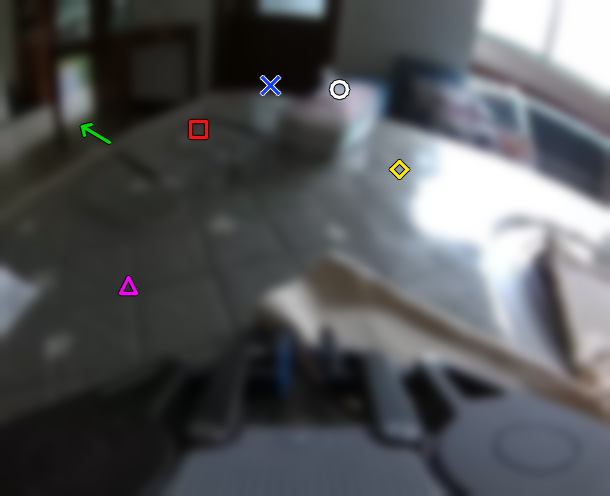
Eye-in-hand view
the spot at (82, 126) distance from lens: 217 centimetres
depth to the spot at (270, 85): 209 centimetres
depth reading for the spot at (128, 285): 19 centimetres
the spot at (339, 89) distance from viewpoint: 35 centimetres
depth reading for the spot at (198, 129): 40 centimetres
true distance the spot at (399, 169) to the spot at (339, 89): 12 centimetres
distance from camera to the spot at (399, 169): 37 centimetres
